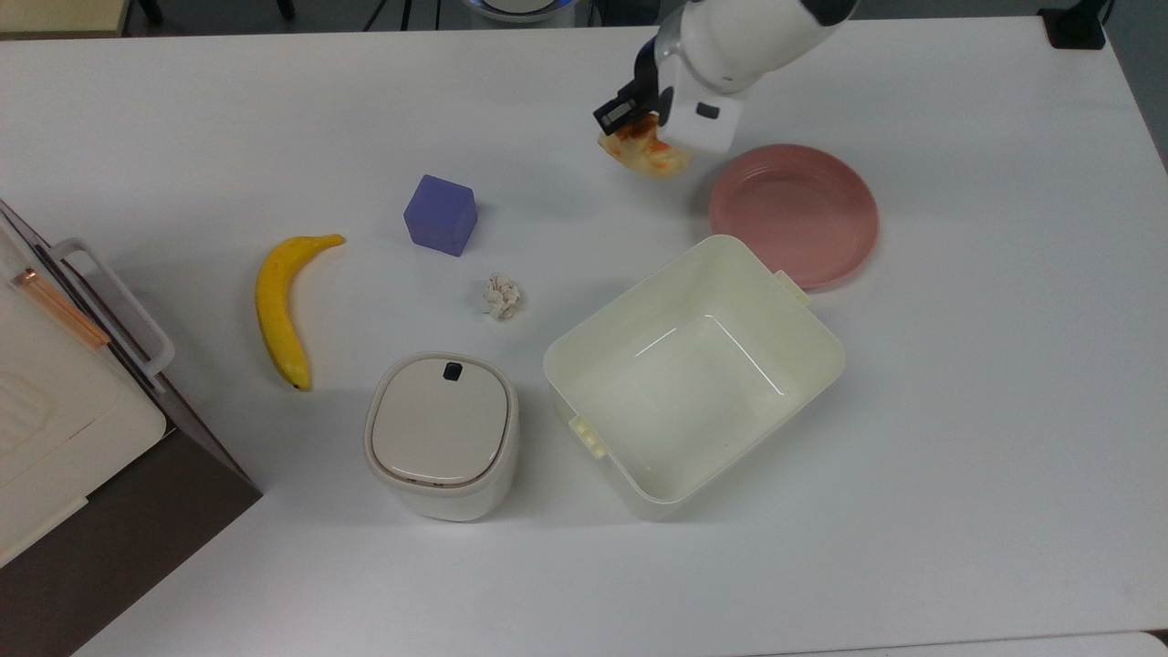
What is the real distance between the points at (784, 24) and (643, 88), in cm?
19.5
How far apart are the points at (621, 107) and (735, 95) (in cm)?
12.9
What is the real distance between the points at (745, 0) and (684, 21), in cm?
8.3
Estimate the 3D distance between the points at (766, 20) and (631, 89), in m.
0.203
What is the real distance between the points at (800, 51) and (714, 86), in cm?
8.8
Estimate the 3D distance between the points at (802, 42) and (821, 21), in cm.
2.3
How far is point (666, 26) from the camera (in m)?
0.681
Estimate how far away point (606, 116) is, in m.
0.779
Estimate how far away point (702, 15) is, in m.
0.628
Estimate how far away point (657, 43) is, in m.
0.693
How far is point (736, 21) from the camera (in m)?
0.591
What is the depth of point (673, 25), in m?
0.668
